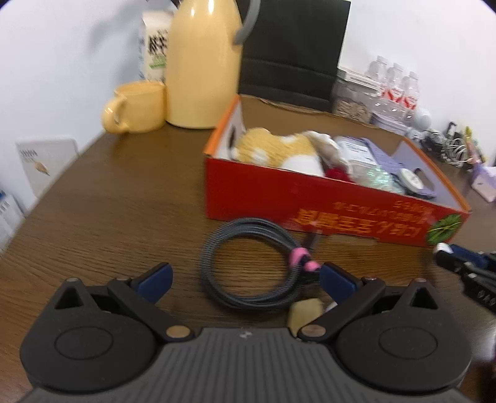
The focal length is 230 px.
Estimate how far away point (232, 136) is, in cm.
28.5
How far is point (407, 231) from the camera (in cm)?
21.7
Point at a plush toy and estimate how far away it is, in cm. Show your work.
Position in the image: (293, 153)
Edge pixels: (236, 142), (318, 156)
Apparent span = √((318 − 236)² + (156 − 142)²) = 83 px
Real span ≈ 10.0 cm
Distance = focal length × real span ÷ apparent span = 230 × 10.0 ÷ 83 = 27.7 cm
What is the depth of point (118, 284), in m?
0.08
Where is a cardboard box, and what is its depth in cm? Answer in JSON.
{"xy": [300, 202], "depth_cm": 20.2}
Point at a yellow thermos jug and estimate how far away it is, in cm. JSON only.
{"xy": [207, 34], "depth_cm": 29.0}
